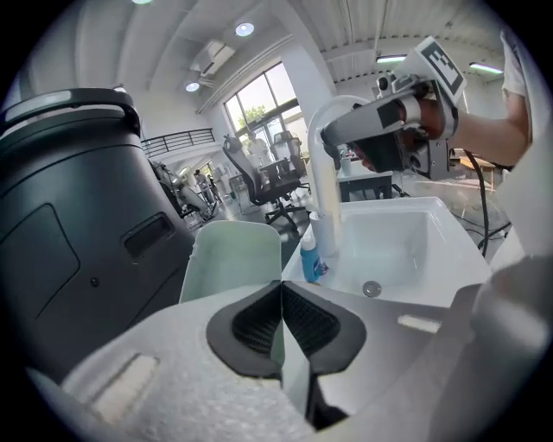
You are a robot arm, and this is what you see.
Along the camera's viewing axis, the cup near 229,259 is 0.13 m out.
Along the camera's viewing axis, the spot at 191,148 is 4.45 m out.
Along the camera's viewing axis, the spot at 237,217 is 2.53 m out.
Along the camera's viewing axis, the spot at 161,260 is 0.22 m out.
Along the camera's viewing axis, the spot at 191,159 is 4.59 m out.
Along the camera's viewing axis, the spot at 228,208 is 3.38 m out.
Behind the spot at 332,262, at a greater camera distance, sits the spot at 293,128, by 3.85 m.
